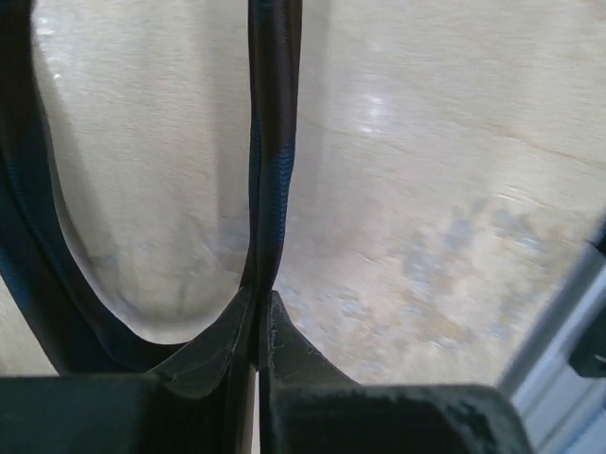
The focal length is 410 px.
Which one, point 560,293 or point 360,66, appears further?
point 560,293

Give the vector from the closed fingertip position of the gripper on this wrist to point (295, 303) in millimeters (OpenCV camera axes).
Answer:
(12, 8, 31)

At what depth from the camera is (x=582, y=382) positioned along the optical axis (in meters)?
0.241

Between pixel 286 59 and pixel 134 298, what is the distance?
11.1cm

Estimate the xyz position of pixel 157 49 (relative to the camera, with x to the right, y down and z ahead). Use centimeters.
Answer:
(-4.3, -5.2, 11.7)

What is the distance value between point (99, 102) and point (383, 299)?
5.39 inches

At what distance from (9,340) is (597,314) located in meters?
0.274

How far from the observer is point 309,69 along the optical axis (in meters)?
0.127

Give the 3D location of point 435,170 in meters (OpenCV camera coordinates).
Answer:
(0.049, -0.021, 0.154)

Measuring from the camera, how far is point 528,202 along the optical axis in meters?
0.168

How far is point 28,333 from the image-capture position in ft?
0.541

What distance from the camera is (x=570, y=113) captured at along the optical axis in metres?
0.150

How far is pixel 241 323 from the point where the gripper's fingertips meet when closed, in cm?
4.4

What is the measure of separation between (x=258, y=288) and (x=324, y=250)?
3.6cm

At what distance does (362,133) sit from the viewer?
0.464 ft

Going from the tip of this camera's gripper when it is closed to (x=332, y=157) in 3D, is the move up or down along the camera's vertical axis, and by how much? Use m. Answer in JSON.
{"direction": "up", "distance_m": 0.049}

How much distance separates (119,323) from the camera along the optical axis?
0.167 meters

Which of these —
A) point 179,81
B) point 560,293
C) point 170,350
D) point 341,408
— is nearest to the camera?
point 341,408

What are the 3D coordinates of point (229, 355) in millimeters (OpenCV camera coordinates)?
(-15, 27, 84)

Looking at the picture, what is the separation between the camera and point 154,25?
0.372ft

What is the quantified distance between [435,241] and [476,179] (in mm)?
30

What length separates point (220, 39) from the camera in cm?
11.8

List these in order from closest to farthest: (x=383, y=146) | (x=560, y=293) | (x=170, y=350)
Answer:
(x=383, y=146) < (x=170, y=350) < (x=560, y=293)

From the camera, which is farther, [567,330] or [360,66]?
[567,330]

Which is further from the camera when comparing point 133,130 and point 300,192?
point 300,192

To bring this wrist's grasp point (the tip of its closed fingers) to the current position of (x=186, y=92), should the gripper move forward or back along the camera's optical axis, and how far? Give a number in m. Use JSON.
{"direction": "back", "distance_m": 0.023}

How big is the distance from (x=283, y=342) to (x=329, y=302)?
91 mm
